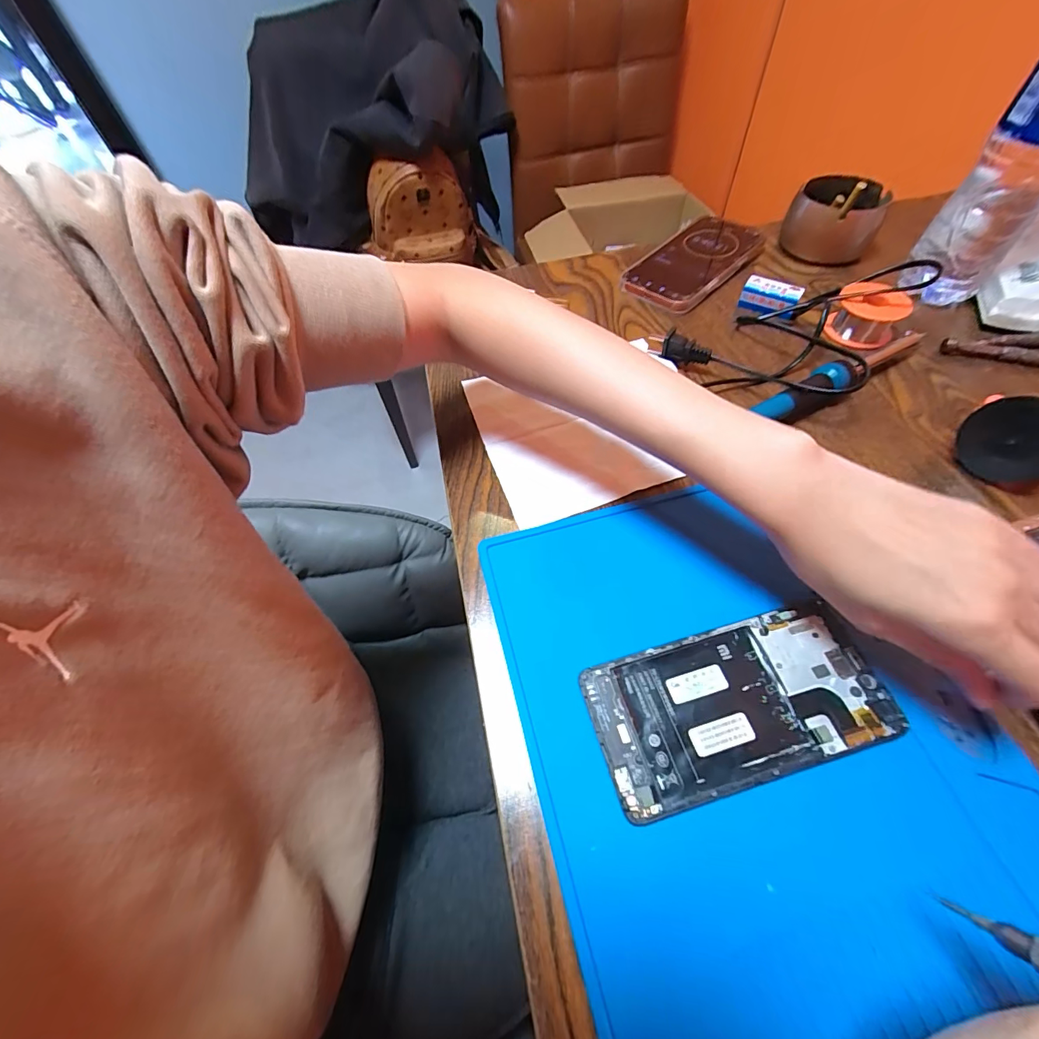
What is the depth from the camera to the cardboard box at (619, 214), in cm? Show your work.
Edges: (524, 240), (712, 212)
Real span across the view ≈ 41.8 cm
Apparent span = √((712 - 524)² + (240 - 212)²) = 190 px
Focal length ≈ 440 px
Distance = focal length × real span / apparent span = 440 × 41.8 / 190 = 96.8 cm
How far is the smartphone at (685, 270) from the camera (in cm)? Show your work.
Edges: (645, 299), (744, 225)
Real span across the view ≈ 12.7 cm
Apparent span = √((744 - 645)² + (299 - 225)²) = 124 px
Distance = focal length × real span / apparent span = 440 × 12.7 / 124 = 45.1 cm
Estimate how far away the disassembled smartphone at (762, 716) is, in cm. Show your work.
Edges: (601, 751), (864, 662)
Real span across the view ≈ 14.4 cm
Apparent span = √((864 - 601)² + (751 - 662)²) = 278 px
Distance = focal length × real span / apparent span = 440 × 14.4 / 278 = 22.8 cm
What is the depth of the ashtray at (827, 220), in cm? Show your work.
Edges: (781, 221), (883, 220)
Real span across the view ≈ 10.5 cm
Apparent span = √((883 - 781)² + (221 - 220)²) = 102 px
Distance = focal length × real span / apparent span = 440 × 10.5 / 102 = 45.3 cm
